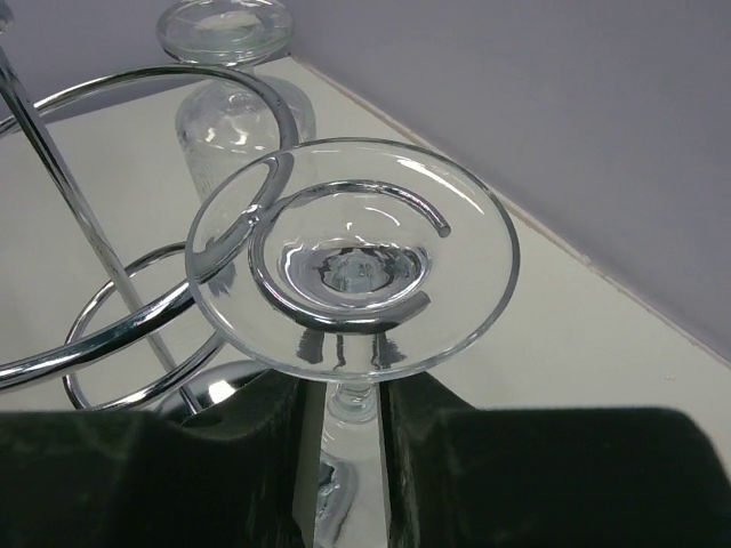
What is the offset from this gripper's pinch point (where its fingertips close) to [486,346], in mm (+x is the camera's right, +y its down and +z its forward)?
(100, 37, 212)

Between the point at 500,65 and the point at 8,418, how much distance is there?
46.1 centimetres

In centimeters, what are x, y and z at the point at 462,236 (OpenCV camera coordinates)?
(2.1, -0.9, 10.0)

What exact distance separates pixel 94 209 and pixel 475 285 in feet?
1.641

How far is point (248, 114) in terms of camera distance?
204 millimetres

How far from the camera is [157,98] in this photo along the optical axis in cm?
63.9

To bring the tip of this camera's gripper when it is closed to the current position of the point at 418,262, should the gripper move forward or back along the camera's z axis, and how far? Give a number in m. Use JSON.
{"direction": "back", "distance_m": 0.051}

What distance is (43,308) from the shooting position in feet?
1.263

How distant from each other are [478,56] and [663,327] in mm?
300

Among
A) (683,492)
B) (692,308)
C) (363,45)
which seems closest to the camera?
(683,492)

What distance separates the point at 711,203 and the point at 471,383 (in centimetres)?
21.4

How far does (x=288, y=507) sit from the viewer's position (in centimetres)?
8.8

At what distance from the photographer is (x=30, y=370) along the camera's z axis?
8.3cm

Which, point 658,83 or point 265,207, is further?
point 658,83

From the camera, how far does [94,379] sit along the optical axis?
33.9cm

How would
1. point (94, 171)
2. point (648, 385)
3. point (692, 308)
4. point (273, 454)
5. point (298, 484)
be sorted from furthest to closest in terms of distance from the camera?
point (94, 171) → point (692, 308) → point (648, 385) → point (298, 484) → point (273, 454)

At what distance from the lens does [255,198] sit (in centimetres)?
10.4

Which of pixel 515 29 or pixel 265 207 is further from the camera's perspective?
pixel 515 29

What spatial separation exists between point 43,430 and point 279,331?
0.052 metres

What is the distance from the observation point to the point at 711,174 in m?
0.307

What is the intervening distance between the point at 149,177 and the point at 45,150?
422mm

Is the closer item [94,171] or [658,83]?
[658,83]

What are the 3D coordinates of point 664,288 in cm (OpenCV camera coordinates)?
(25.2, 1.0, 37.8)

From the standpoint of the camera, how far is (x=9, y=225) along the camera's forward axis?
17.96 inches

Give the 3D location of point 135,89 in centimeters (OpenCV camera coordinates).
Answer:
(-35.0, -28.0, 66.5)

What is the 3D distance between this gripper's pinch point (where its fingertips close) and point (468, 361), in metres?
0.225

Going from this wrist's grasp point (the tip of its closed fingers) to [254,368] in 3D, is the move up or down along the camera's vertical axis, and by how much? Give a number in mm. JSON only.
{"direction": "down", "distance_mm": 47}
